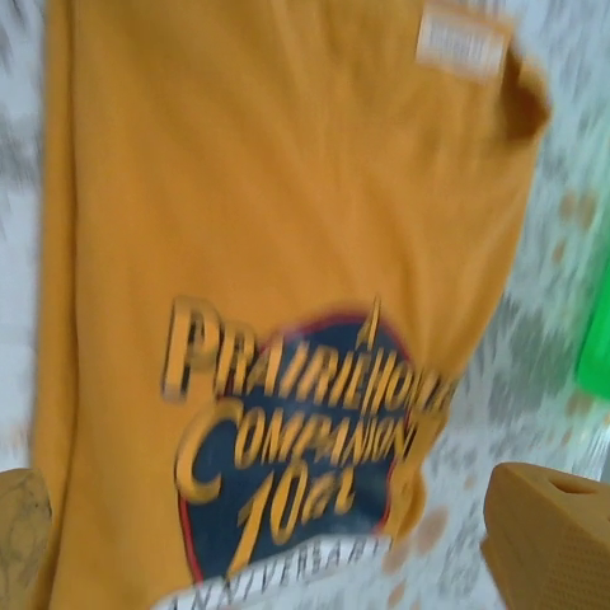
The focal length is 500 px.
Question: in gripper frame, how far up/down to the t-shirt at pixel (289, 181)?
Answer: up by 30mm

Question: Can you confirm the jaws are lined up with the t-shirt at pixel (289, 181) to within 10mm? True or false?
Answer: false

